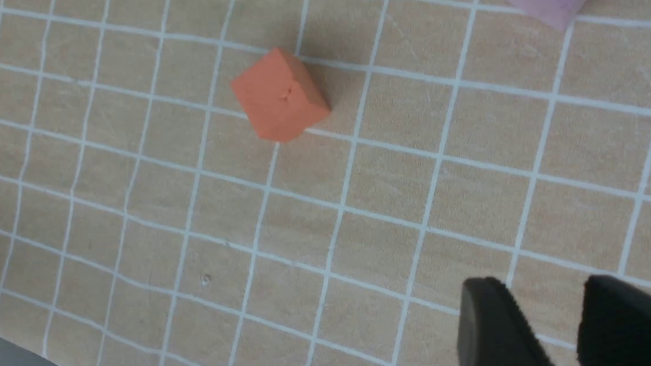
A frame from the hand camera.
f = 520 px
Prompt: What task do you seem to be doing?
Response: Probably picking up or moving blocks.

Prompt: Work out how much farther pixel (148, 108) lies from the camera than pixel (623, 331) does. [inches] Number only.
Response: 9.8

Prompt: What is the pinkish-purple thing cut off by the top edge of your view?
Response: It looks like a pinkish-purple block, though only part of it is in view.

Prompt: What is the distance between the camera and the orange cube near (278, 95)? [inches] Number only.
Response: 11.1

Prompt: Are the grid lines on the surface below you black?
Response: No, the grid lines are white.

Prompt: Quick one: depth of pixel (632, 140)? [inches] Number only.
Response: 10.0

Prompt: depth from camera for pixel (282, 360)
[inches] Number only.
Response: 12.4

